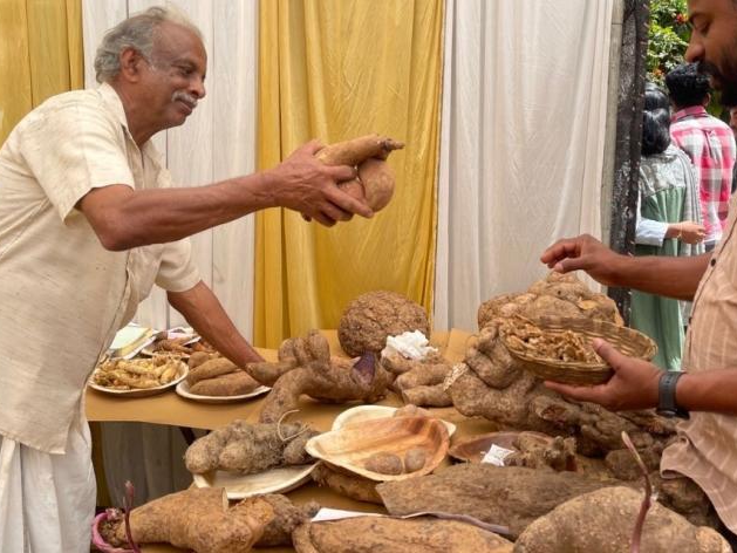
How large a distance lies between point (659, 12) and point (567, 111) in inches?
282

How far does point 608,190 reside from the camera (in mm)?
4370

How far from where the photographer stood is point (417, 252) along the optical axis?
4.60 meters

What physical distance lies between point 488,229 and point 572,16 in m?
1.25

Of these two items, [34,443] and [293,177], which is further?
[34,443]

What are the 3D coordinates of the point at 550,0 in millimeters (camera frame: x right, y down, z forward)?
(980, -1491, 4232)

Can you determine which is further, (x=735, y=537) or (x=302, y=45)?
(x=302, y=45)

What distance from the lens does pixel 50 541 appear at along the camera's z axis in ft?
9.23

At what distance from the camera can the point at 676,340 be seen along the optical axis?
200 inches

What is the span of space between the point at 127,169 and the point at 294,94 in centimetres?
225

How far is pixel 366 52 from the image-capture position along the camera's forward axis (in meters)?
4.39

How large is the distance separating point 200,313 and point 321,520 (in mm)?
1554

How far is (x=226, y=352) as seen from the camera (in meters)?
3.43

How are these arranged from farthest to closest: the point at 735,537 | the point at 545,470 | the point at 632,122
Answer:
the point at 632,122
the point at 545,470
the point at 735,537

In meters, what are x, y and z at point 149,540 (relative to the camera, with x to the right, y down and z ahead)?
(-0.57, 0.69, 2.11)

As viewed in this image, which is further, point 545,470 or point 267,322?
point 267,322

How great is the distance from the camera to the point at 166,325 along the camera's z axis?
15.6ft

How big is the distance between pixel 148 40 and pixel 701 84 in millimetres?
3829

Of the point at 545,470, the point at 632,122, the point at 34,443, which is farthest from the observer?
the point at 632,122

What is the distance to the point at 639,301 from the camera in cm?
512

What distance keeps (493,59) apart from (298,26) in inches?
43.2

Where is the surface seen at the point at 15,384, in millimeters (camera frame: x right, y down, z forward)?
(-1133, 349, 2652)

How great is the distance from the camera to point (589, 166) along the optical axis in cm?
435
